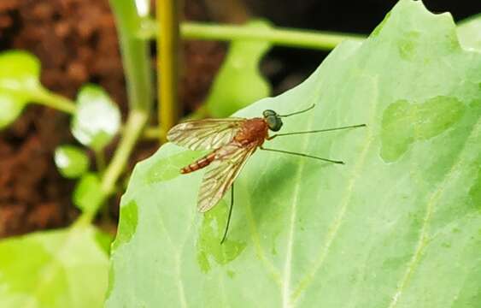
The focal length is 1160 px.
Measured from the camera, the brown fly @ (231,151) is 0.085 meters away.
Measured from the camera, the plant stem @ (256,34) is 0.119 meters away.
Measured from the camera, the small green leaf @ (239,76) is 0.136 meters away.
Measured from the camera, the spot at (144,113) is 0.127 meters away.
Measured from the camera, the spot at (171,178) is 0.084 meters away.
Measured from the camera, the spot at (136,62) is 0.117 meters away.
